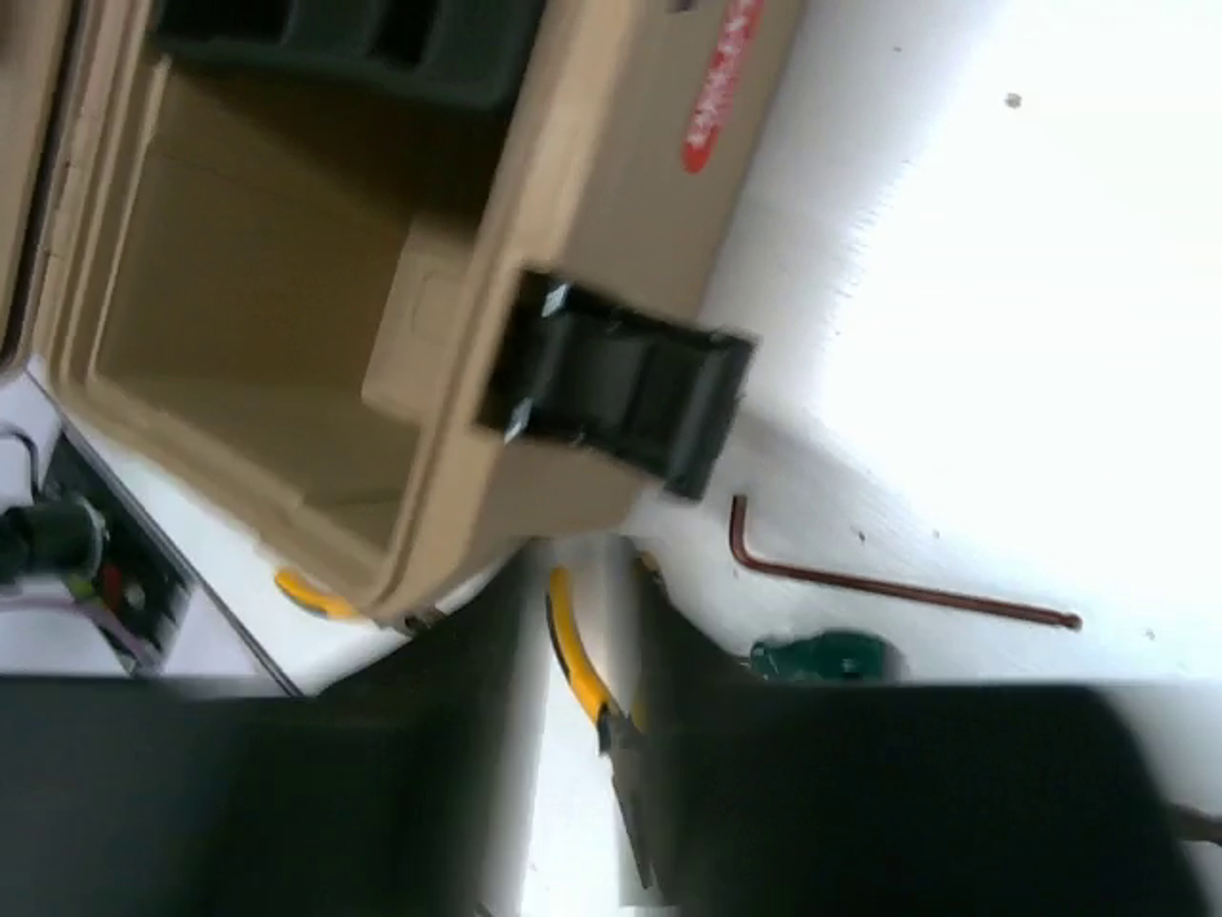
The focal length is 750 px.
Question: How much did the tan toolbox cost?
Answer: Can't tell from the photo.

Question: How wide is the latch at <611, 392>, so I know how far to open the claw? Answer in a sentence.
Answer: It's about 0.044 metres across.

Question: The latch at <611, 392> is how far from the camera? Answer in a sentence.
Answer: Its depth is about 0.220 metres.

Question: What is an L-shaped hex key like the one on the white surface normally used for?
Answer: It is used to tighten or loosen screws and bolts that have a hexagonal socket.

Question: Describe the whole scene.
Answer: An open tan toolbox with a black latch and a dark tray inside sits on a white surface. Around it are a reddish-brown hex key, something with a dark green handle, and a tool with yellow and black handles. Dark, blurry gripper fingers cover much of the bottom of the view.

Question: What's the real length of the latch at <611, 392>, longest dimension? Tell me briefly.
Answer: About 0.068 metres, I think.

